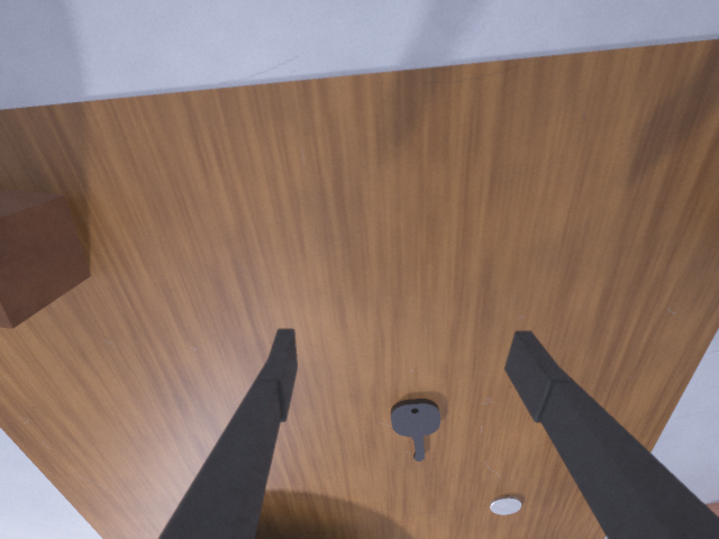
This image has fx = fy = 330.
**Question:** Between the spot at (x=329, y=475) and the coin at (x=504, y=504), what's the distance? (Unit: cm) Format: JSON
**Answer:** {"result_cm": 11.5}

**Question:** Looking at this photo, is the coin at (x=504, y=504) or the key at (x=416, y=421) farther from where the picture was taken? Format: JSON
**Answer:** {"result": "coin"}

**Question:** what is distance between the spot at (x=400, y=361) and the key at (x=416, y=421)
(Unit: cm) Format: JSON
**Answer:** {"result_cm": 4.1}

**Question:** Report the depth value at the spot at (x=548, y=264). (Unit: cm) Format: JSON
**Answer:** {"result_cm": 13.2}

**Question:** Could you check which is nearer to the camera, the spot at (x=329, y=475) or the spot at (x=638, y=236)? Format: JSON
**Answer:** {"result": "spot at (x=638, y=236)"}

